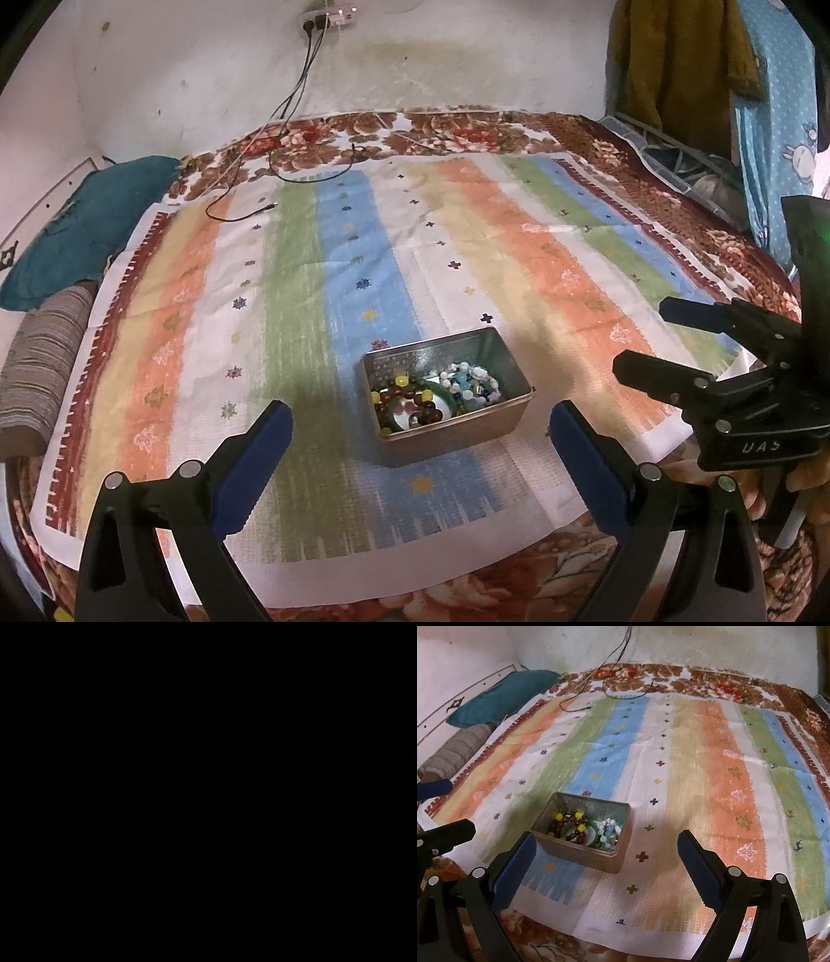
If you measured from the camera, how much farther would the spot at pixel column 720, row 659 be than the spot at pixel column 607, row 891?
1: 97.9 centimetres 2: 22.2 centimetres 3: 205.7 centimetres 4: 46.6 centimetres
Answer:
4
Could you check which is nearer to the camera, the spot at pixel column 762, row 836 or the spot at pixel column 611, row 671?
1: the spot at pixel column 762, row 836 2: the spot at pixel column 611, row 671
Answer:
1
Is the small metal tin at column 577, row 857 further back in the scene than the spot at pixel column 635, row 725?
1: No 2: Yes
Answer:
1
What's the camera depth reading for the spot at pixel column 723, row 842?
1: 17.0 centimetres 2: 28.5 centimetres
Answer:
2
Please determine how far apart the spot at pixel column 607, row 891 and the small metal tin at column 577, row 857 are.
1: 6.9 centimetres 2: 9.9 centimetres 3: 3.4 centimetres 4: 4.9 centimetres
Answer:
1
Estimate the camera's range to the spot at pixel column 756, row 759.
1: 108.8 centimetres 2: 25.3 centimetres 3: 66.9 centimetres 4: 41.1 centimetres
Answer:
4
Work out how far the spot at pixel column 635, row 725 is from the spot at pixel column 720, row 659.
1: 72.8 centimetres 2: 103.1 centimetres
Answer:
1
